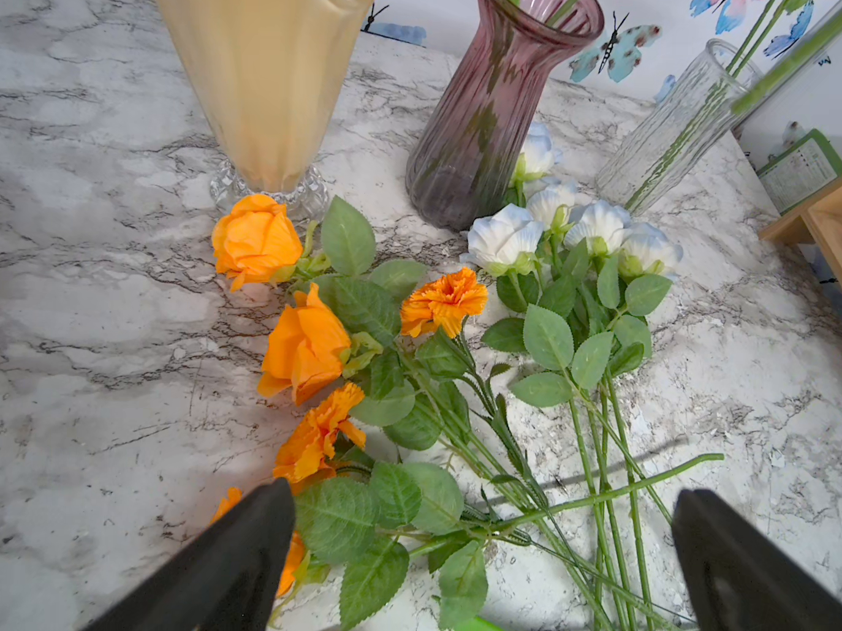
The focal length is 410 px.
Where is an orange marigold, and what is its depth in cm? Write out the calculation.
Pixel: (453, 298)
Edges: (408, 334), (477, 282)
Apparent size = √((477 − 408)² + (334 − 282)²) = 86 px
Physical size ≈ 6.2 cm
Depth = focal length × physical size / apparent size = 410 × 6.2 / 86 = 29.6 cm
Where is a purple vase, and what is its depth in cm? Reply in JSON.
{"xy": [461, 162], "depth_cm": 36.3}
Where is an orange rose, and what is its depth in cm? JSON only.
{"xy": [253, 239], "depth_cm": 29.3}
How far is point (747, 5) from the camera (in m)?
0.64
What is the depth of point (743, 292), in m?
0.57
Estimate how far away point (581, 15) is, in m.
0.31
